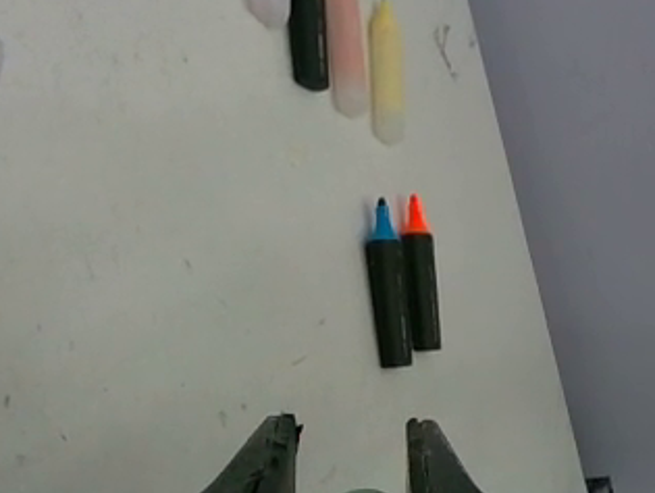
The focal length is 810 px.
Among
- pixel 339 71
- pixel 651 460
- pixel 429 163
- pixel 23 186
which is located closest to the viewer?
pixel 23 186

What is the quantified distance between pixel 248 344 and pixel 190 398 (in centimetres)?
4.6

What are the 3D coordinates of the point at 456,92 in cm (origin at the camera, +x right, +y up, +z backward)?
(10.4, 12.3, -65.2)

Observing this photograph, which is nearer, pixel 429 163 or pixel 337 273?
pixel 337 273

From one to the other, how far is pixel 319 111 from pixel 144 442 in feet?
0.736

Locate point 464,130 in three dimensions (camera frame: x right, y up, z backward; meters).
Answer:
(0.112, 0.094, -0.655)

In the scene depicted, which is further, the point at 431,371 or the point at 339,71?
the point at 431,371

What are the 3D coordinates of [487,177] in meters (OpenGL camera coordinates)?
(0.135, 0.057, -0.679)

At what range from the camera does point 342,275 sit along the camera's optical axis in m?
0.447

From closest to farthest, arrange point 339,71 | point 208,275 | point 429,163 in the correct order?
1. point 208,275
2. point 339,71
3. point 429,163

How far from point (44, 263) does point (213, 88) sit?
0.134 meters

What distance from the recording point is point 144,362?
31.1cm

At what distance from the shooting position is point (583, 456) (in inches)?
31.29

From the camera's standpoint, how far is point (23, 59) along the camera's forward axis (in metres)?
0.295

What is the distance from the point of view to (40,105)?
29.7 cm

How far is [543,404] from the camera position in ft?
2.270

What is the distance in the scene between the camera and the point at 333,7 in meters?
0.480

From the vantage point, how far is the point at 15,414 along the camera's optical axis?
26.1 cm

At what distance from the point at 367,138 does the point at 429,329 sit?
0.406 feet

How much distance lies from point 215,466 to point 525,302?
0.431m

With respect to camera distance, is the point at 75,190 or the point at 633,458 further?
the point at 633,458

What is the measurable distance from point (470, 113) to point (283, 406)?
375mm

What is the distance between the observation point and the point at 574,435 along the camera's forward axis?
79.5 cm
